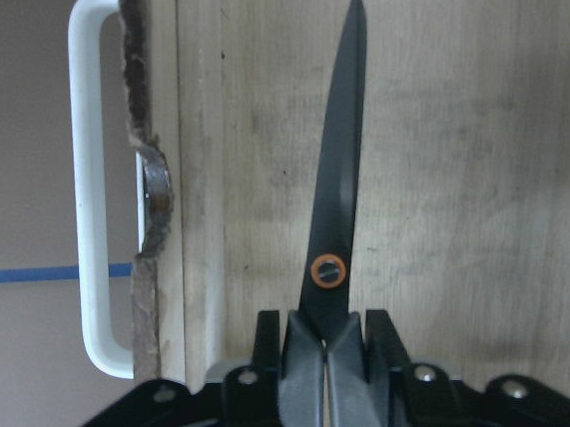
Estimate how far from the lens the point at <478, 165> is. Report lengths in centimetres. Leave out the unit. 21.5
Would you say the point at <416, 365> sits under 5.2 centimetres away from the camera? no
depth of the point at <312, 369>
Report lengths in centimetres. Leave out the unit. 13.3
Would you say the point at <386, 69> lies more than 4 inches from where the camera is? yes
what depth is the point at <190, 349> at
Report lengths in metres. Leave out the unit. 0.181
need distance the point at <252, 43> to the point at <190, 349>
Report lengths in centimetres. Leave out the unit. 13.6
